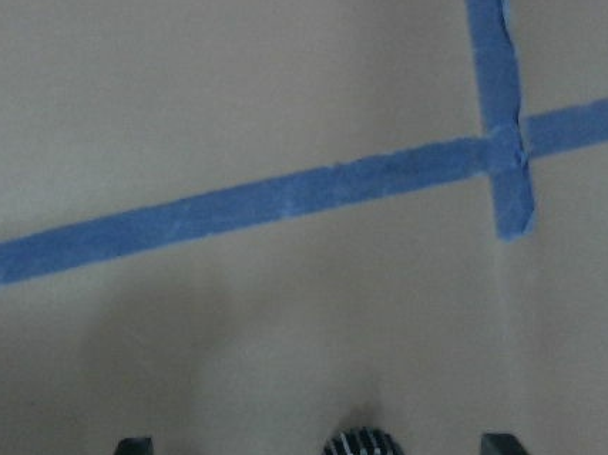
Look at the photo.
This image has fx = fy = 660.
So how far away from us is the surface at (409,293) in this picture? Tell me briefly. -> Approximately 6.3 inches.
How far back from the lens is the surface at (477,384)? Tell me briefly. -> 6.6 inches or so.
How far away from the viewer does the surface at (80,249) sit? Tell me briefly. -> Roughly 5.8 inches.
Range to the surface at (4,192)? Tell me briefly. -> I'd estimate 5.6 inches.
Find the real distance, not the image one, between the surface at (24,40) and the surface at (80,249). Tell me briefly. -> Around 1.8 inches.
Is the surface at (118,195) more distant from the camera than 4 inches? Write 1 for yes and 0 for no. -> 1
